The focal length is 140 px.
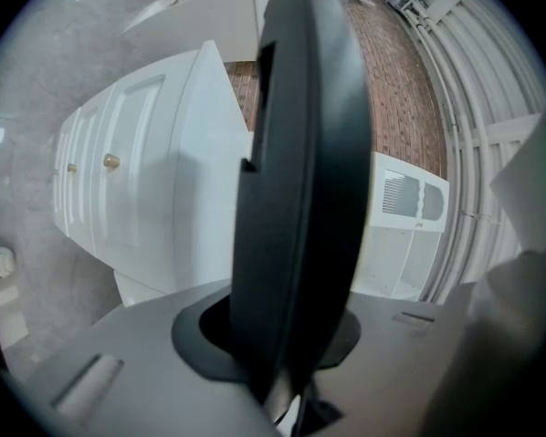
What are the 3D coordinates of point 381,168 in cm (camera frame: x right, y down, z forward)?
(44.1, -19.8, 45.8)

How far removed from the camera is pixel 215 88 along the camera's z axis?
16.3 cm

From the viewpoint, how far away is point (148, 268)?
5.79 inches

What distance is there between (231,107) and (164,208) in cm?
28.1

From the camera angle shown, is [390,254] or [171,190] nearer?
[171,190]

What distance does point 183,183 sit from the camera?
0.565 ft

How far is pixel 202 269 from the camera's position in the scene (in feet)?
0.909

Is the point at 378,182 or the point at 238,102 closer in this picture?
the point at 378,182

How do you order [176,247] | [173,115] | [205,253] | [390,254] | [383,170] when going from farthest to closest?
[390,254] → [383,170] → [205,253] → [176,247] → [173,115]

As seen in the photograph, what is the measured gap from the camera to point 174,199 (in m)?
0.161

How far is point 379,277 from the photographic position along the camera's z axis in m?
0.693

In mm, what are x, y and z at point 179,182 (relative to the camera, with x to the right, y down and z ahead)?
(-129, -48, 162)

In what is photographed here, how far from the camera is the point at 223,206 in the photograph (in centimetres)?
36.1

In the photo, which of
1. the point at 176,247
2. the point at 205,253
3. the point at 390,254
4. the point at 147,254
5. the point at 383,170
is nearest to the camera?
the point at 147,254

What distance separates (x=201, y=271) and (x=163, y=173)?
0.224 metres

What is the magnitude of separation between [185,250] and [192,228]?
4.0 cm

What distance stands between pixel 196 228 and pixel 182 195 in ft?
0.267

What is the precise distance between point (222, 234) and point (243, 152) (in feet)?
0.939

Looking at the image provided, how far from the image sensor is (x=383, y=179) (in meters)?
0.465

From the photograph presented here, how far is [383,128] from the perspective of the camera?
736mm

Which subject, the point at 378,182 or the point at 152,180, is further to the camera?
the point at 378,182

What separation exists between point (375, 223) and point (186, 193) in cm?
62.6

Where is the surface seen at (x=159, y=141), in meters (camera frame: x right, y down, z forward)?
(-0.139, -0.093, 0.123)
